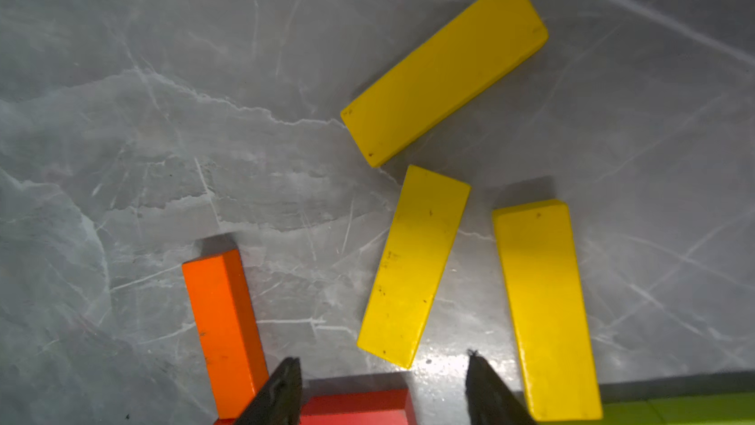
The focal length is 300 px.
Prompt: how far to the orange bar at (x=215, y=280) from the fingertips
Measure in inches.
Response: Around 4.6 in

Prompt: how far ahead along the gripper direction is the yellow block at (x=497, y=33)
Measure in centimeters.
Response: Around 8.1 cm

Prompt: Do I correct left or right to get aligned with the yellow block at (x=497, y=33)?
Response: Right

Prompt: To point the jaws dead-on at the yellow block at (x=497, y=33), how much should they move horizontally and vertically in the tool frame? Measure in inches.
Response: Right 2.0 in / up 3.5 in

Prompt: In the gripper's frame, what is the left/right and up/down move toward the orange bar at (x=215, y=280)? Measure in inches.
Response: Left 3.6 in / down 1.0 in

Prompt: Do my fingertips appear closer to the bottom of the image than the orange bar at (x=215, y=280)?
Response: Yes

